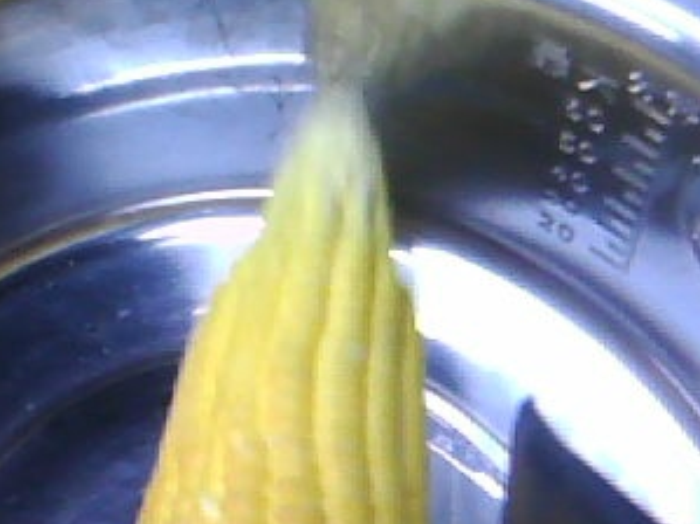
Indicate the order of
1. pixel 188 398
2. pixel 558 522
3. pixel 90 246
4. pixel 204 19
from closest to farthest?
pixel 558 522
pixel 188 398
pixel 204 19
pixel 90 246

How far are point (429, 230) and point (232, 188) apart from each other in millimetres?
38

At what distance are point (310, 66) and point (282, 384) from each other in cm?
6.4

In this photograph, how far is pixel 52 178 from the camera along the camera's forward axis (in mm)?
213

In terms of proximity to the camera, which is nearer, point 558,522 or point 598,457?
point 558,522

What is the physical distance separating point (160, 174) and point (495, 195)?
0.206 ft

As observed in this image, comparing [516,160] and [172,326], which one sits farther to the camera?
[172,326]

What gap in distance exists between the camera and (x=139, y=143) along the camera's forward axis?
0.214 meters

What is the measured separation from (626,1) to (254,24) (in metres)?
0.062

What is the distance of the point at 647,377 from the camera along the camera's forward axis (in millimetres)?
207

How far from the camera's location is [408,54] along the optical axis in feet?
0.638

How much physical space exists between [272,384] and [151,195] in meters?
0.070

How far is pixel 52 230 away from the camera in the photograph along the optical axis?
0.220m

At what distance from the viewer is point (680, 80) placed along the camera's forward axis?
0.171 meters

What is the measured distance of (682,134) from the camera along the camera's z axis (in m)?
0.177

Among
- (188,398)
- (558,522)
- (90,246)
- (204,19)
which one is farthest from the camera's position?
(90,246)

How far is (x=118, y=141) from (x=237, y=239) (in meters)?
0.031

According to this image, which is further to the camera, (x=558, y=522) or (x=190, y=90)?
(x=190, y=90)

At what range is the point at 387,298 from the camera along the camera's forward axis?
18.5cm

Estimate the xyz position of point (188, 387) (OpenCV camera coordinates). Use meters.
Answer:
(-0.025, 0.019, 0.175)

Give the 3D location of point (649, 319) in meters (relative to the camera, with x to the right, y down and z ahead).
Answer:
(0.050, 0.010, 0.203)

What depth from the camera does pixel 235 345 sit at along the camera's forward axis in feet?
0.570

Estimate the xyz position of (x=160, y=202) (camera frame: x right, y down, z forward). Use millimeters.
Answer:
(-37, -12, 223)
